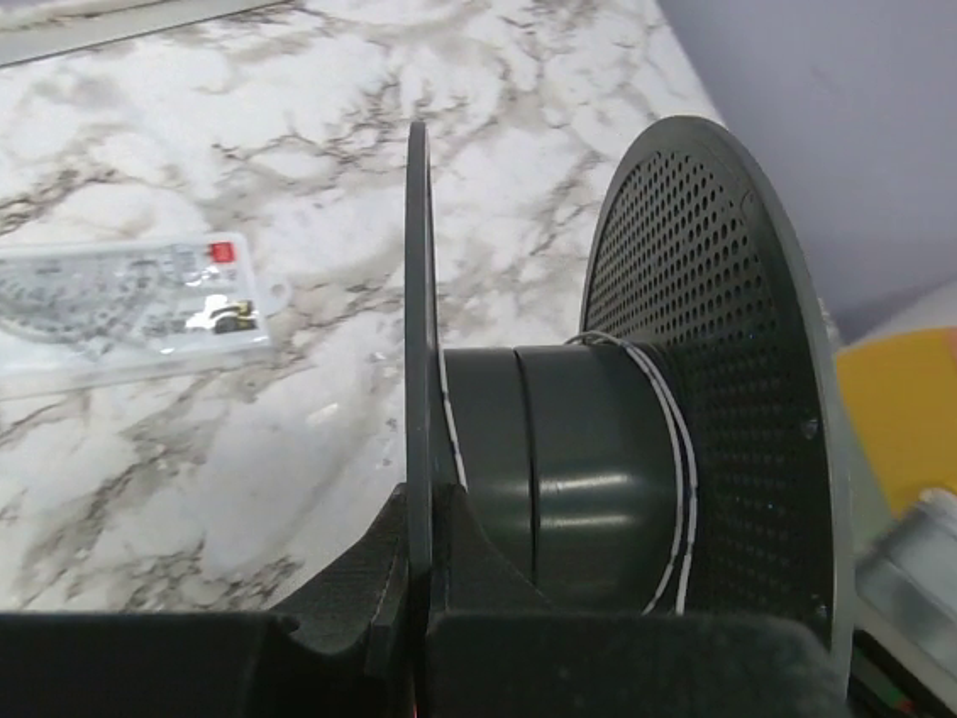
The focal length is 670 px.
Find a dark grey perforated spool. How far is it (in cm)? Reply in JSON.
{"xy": [700, 280], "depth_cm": 14.6}
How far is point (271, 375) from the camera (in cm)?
40.6
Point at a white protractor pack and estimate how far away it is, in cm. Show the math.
Location: (14, 322)
Opposite edges: (92, 244), (102, 383)
Span in the image = sqrt((102 - 92)**2 + (383 - 244)**2) = 139 px
True span ~ 7.9 cm
Depth = focal length * true span / span in the image = 670 * 7.9 / 139 = 38.1 cm
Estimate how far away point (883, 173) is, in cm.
59.6
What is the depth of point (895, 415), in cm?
46.0
